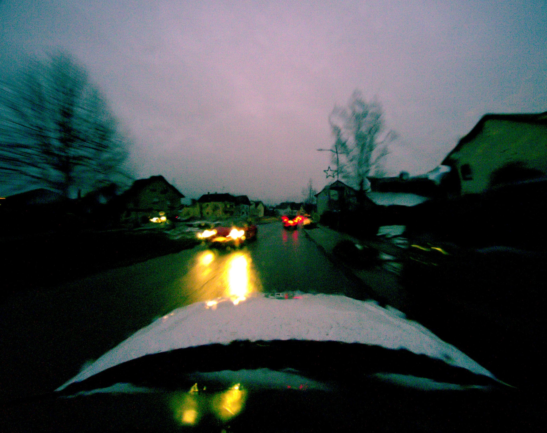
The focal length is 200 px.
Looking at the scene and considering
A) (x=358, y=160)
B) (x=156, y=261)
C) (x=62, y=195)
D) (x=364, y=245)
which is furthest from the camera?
(x=62, y=195)

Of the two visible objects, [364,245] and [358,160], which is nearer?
[358,160]

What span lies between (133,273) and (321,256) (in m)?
5.95

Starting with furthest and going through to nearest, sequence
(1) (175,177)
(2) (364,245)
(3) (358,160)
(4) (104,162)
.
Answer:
(1) (175,177) > (4) (104,162) > (2) (364,245) > (3) (358,160)

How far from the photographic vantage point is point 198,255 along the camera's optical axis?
8155 millimetres

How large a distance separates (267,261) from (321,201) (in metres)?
49.2

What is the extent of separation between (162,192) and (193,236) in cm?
4483

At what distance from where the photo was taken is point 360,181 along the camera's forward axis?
24.3ft

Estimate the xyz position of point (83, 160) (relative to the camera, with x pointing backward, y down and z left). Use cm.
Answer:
(-970, -254, 917)

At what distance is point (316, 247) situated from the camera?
32.1 ft

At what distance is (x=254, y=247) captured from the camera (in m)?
9.64

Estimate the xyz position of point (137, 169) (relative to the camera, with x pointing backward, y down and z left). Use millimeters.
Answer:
(-10948, -2388, 7455)

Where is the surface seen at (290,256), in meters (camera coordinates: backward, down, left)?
(-7.56, 1.50, -0.50)

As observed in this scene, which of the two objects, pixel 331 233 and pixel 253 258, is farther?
pixel 331 233

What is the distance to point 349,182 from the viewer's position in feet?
26.2

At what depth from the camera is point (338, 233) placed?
15786 millimetres

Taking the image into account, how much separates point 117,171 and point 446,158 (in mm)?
28691

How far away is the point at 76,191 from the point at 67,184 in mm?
485

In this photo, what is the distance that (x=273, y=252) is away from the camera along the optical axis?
8.33 meters

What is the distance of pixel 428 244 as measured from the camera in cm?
281

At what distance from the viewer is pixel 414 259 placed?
3111 millimetres

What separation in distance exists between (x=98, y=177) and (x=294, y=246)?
372 inches

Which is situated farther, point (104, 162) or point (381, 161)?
point (104, 162)
